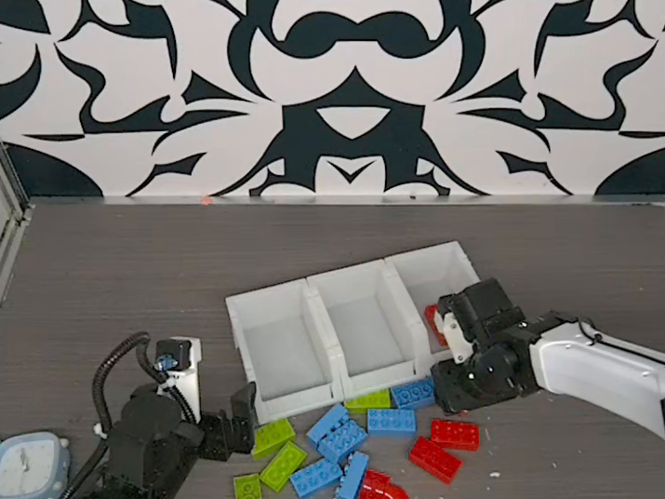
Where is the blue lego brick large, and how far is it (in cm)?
(337, 434), 93.1 cm
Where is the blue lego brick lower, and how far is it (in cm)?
(310, 479), 90.4 cm
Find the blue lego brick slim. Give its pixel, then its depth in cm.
(355, 464), 90.6 cm
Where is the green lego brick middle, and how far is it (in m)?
(290, 456), 0.939 m
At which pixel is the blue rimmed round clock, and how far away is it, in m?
(26, 471), 0.892 m
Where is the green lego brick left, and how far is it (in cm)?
(248, 492), 89.1 cm
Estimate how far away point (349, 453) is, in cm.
91.0
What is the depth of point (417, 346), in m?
0.98
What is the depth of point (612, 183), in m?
1.26
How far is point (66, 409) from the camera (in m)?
0.62
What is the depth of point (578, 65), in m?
1.09
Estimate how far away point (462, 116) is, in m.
1.16
